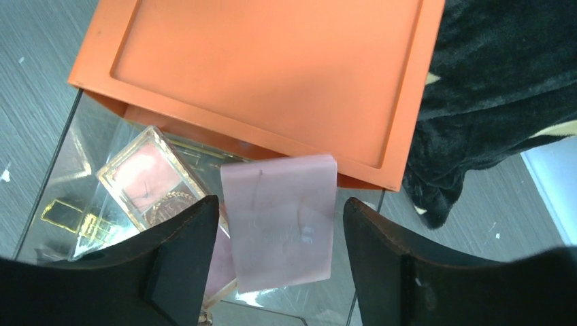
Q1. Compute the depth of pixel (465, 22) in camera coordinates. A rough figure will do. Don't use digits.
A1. twenty-four centimetres

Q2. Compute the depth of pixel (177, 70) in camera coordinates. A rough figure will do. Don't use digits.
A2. thirteen centimetres

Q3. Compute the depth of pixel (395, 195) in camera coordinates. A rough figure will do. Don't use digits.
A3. forty centimetres

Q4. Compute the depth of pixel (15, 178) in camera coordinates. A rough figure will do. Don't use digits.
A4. thirty centimetres

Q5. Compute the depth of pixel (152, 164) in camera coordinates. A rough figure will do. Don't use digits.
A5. seventeen centimetres

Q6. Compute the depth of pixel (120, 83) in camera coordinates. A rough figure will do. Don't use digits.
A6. twelve centimetres

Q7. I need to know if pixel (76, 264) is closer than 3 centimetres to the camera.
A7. no

